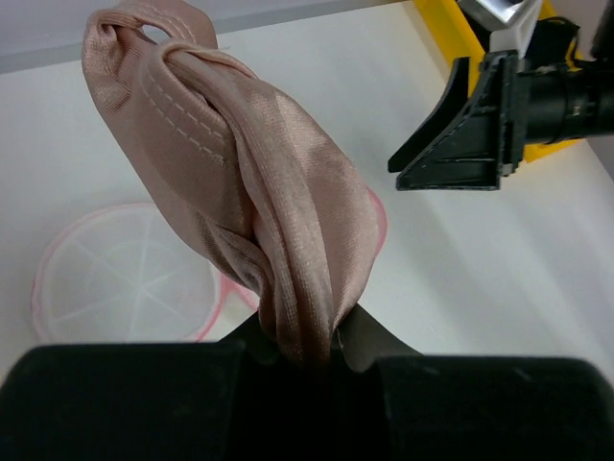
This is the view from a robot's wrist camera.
Depth reading at pixel (594,174)?
Options: 66.1 centimeters | 41.0 centimeters | 106.6 centimeters
66.1 centimeters
Is pixel (43,281) or is the pale pink bra near (249,173) the farther one from the camera?
Options: the pale pink bra near (249,173) | pixel (43,281)
pixel (43,281)
For the log: distance between pixel (112,99) and the pale pink bra near (249,173)?
Options: 5.5 centimeters | 9.1 centimeters
5.5 centimeters
How far does pixel (112,99) lie from the point of view of this shot?
Options: 10.7 centimeters | 17.9 centimeters
10.7 centimeters
Find the distance between pixel (240,119) and the camera.
Options: 8.6 centimeters | 4.7 centimeters
8.6 centimeters
distance from camera to pixel (500,49)?
Options: 58.0 centimeters | 20.6 centimeters | 41.1 centimeters | 29.1 centimeters
29.1 centimeters
